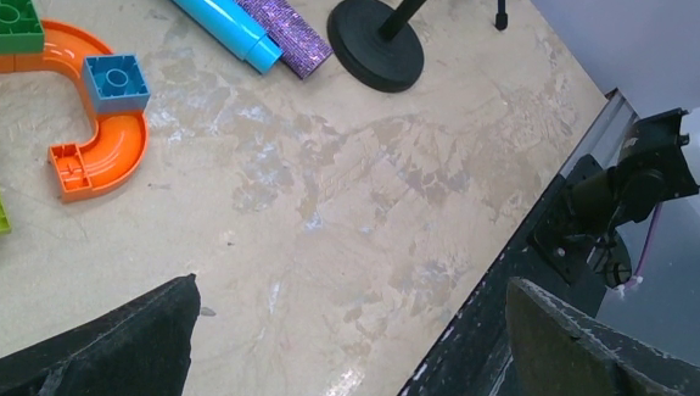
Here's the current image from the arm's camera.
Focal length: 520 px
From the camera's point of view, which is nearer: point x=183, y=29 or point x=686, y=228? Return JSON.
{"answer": "point x=183, y=29"}

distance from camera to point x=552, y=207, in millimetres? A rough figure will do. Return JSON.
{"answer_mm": 569}

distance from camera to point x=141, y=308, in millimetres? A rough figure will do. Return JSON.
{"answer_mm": 116}

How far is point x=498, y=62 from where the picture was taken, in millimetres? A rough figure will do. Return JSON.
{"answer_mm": 655}

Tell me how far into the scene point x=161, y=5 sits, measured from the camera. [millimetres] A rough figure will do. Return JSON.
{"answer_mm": 428}

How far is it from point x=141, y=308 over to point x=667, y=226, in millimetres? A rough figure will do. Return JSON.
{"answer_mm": 757}

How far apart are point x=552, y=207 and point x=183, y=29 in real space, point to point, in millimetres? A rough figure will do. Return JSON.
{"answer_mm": 412}

